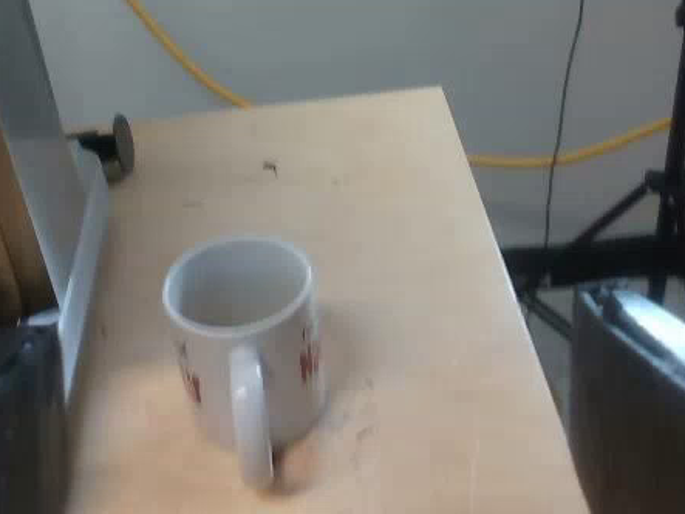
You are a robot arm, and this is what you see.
I'm about to grab the white mug. How wide is it? Report lengths in cm.
Answer: 7.6
Say which is more distant from the camera: the tripod stand or the white mug.
Answer: tripod stand
how long the white mug is? Report lengths in cm.
Answer: 12.5
What's the spatial distance between the white mug at [238, 296] and the tripod stand at [678, 189]? Report lengths in cm.
Answer: 94.2
